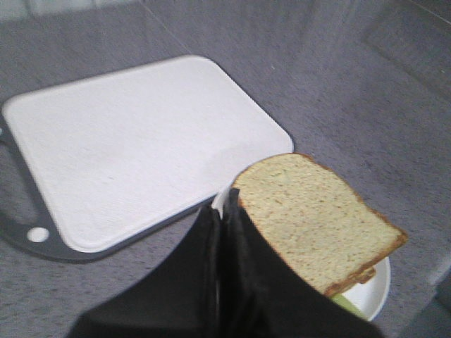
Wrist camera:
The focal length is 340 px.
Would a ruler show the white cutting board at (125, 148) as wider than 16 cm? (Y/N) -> Y.
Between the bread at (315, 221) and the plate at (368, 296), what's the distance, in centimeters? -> 9.5 cm.
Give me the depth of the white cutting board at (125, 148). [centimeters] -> 41.0 cm.
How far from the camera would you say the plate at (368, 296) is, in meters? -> 0.332 m.
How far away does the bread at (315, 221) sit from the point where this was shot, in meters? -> 0.314 m.
